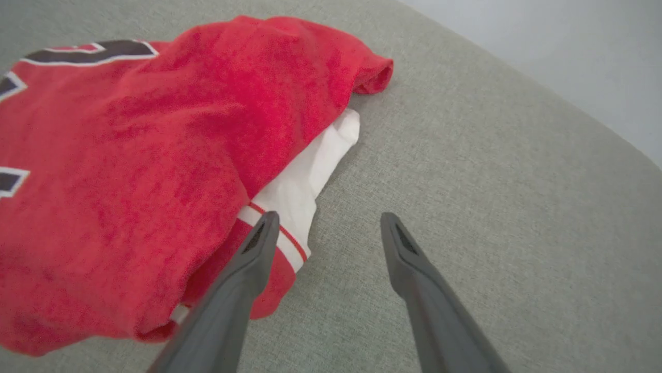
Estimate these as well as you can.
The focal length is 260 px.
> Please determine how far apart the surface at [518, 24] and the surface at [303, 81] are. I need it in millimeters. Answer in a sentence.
The actual distance between the surface at [518, 24] and the surface at [303, 81] is close to 399 millimeters.
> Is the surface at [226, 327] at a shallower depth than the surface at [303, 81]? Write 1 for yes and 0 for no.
1
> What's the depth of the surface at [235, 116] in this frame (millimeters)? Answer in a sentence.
The surface at [235, 116] has a depth from the camera of 126 millimeters.
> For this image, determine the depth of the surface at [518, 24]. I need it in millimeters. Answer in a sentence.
The range from the camera to the surface at [518, 24] is 360 millimeters.
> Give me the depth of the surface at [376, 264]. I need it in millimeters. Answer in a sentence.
The camera's distance to the surface at [376, 264] comes out to 169 millimeters.
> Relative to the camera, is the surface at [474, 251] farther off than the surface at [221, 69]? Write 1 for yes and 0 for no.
1
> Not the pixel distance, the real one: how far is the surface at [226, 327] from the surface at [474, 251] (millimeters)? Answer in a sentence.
The distance from the surface at [226, 327] to the surface at [474, 251] is 179 millimeters.
